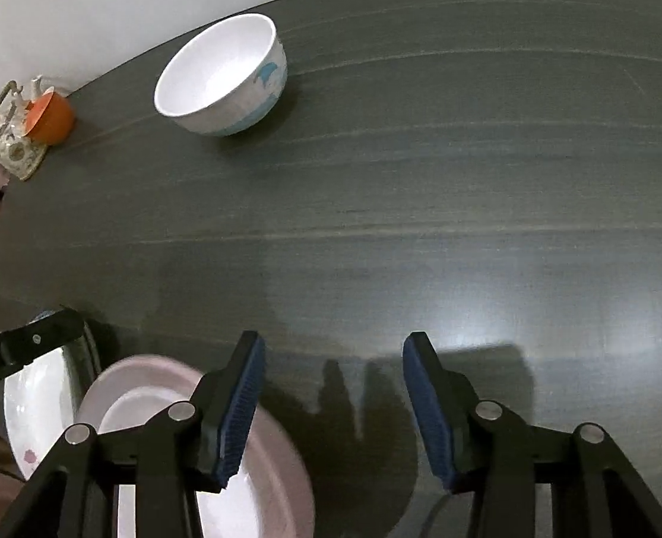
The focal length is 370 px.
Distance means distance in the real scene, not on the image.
- Report the point-to-point distance between pixel (173, 201) and pixel (447, 57).
- That's roughly 25.0 centimeters.
- What's the distance between pixel (152, 528) and pixel (295, 93)?
- Around 29.5 centimeters.
- Taking pixel (539, 202) as the reference, how far behind it is pixel (255, 320) in depth?
- Something like 4.0 centimeters.
- Pixel (173, 201) closer than 50 centimeters to the lens? Answer yes or no.
- Yes
- Range to pixel (295, 93)?
- Close to 27.3 centimeters.
